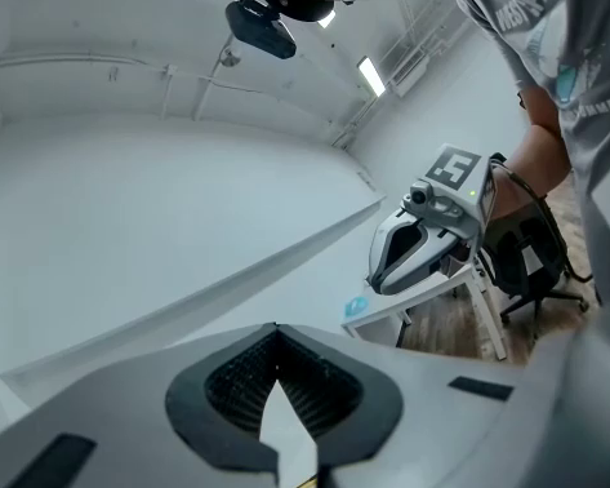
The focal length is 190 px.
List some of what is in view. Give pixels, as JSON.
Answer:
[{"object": "knife", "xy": [301, 487]}]

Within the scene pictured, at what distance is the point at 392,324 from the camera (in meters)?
1.819

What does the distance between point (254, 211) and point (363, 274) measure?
3.922 ft

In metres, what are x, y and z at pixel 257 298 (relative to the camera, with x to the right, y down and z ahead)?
(-0.265, 0.316, 1.071)

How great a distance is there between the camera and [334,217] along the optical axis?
1756 millimetres

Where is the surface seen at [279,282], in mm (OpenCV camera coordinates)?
(-159, 242, 1218)

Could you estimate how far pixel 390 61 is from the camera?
1.916 m

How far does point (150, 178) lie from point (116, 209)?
0.837 feet

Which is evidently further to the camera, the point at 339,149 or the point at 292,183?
the point at 339,149

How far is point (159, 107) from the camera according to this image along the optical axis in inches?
37.47

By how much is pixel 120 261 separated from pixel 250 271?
0.685 metres

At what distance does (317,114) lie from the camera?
209.5cm

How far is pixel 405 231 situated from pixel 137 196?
1057 millimetres

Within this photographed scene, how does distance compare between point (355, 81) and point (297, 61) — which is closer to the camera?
point (297, 61)

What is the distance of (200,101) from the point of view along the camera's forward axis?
1.125 meters

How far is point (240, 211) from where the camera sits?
43.28 inches

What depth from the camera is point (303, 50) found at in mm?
1274

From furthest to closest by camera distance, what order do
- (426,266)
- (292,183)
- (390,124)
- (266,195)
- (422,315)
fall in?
1. (390,124)
2. (422,315)
3. (292,183)
4. (266,195)
5. (426,266)
